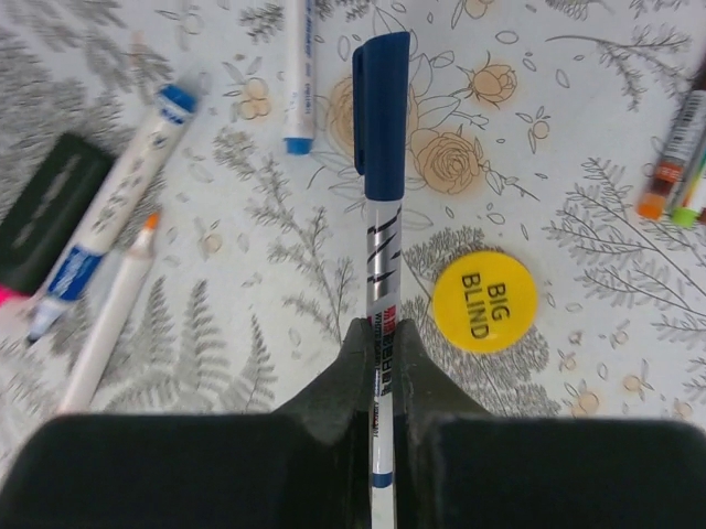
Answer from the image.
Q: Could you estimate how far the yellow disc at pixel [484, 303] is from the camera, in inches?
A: Approx. 8.9 in
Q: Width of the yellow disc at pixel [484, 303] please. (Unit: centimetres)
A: Approx. 4.9 cm
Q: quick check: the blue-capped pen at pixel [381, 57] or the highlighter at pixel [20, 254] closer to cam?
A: The blue-capped pen
